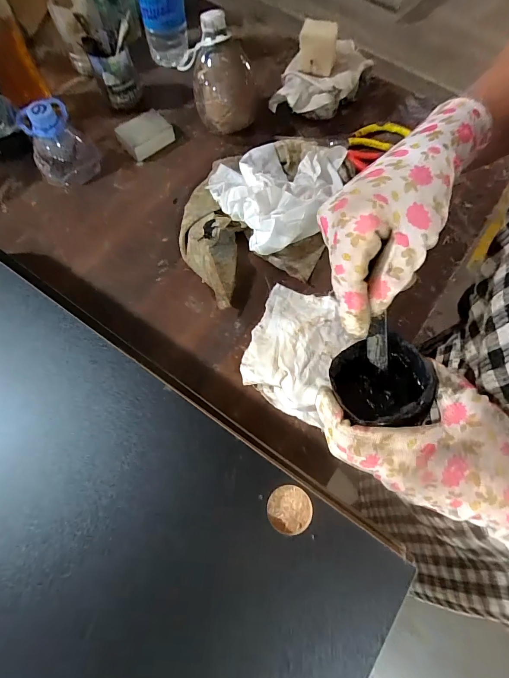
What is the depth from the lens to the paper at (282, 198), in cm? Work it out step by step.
Edges: (208, 181), (347, 181)
True span parallel to the image plane ≈ 18.4 cm
Span in the image = 347 - 208 = 139 px
Focal length ≈ 340 px
Depth = focal length · true span / span in the image = 340 · 18.4 / 139 = 45.0 cm
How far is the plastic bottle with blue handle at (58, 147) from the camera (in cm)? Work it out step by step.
Edges: (28, 104), (86, 183)
True span parallel to the image plane ≈ 13.4 cm
Span in the image = √((86 - 28)² + (183 - 104)²) = 98 px
Depth = focal length · true span / span in the image = 340 · 13.4 / 98 = 46.5 cm
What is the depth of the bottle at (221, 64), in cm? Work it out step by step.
Edges: (200, 14), (251, 124)
True span parallel to the image plane ≈ 16.9 cm
Span in the image = √((251 - 200)² + (124 - 14)²) = 121 px
Depth = focal length · true span / span in the image = 340 · 16.9 / 121 = 47.5 cm
